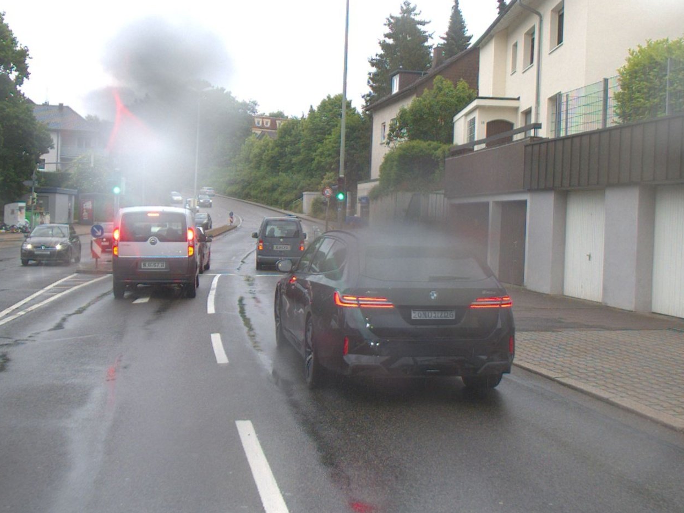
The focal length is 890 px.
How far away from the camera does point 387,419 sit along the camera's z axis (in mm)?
7360

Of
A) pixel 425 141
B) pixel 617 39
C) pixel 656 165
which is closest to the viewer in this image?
pixel 656 165

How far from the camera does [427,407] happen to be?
24.5 feet

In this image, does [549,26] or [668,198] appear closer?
[668,198]

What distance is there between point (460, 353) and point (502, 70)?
29.9 meters

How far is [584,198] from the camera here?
20.3 metres

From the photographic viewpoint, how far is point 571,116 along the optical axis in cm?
2647

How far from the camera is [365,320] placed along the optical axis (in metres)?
7.37

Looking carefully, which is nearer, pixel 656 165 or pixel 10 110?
pixel 656 165

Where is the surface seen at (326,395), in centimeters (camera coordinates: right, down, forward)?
(-14, 111, 750)

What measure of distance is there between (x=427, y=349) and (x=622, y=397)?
1.92 meters

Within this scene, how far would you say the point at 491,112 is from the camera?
111ft

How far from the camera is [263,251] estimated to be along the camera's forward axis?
1197 inches

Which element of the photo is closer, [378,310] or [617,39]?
[378,310]

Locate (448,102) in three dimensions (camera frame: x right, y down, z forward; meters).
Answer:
(4.65, -6.43, 39.05)

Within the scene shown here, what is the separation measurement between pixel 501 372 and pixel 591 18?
19.6 meters

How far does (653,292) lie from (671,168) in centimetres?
257

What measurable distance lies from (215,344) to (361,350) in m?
4.44

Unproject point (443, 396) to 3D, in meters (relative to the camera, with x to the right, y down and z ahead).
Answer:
(0.85, 1.11, 7.51)

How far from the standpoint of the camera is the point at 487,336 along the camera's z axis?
770 cm

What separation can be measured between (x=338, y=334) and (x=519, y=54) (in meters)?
28.1

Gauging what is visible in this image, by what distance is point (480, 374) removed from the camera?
7.54 meters

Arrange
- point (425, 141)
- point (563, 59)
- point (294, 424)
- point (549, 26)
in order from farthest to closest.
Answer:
1. point (425, 141)
2. point (549, 26)
3. point (563, 59)
4. point (294, 424)
